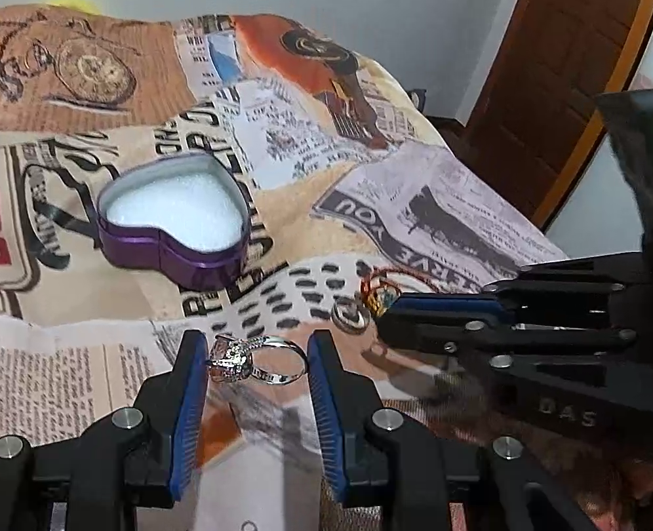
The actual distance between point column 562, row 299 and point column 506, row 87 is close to 85.0 inches.
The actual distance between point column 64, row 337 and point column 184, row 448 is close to 6.0 inches.
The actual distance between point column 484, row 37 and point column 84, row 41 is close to 83.5 inches.
